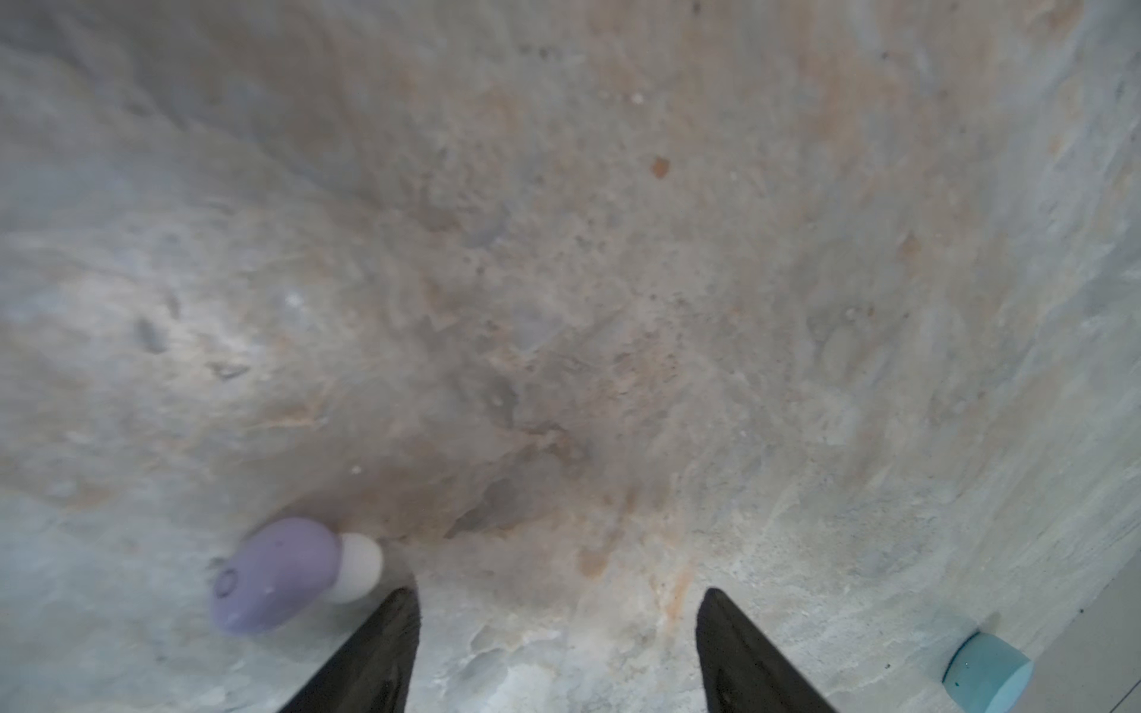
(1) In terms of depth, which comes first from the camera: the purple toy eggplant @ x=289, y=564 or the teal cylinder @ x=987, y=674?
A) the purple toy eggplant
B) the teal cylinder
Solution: A
